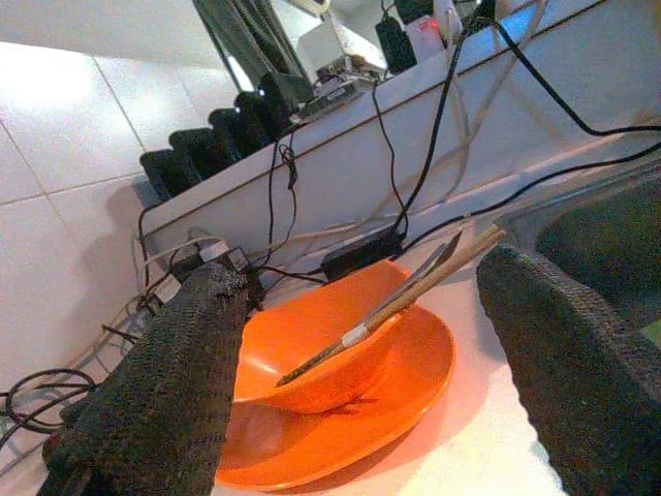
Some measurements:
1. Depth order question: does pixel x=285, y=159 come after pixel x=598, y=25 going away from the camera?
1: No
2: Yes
2: Yes
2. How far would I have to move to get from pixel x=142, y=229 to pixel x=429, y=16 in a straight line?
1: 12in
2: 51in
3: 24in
3: 24in
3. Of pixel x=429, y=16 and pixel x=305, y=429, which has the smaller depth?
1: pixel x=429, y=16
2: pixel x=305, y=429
2: pixel x=305, y=429
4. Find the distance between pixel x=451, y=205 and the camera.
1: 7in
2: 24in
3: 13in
2: 24in
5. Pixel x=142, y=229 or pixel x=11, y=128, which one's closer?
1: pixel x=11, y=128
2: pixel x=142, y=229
1: pixel x=11, y=128
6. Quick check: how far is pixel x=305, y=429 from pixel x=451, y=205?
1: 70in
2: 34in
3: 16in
3: 16in
